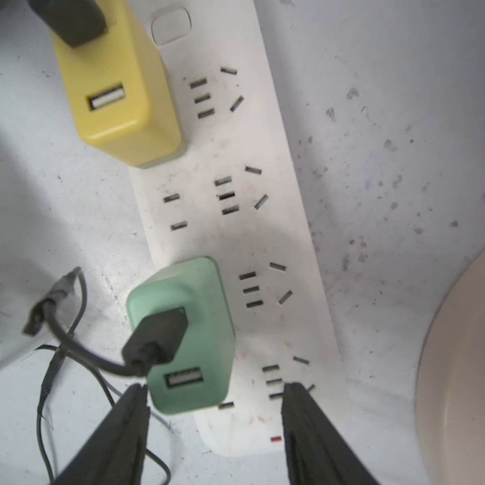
If we only count the gripper's forward direction, how far is the power strip at (233,235) from the fingertips? A rough figure will do.
The approach depth from the fingertips to the power strip at (233,235) is about 6 cm.
Check whether the end effector's approach axis comes within 2 cm of the power strip at (233,235). Return a boolean.
False
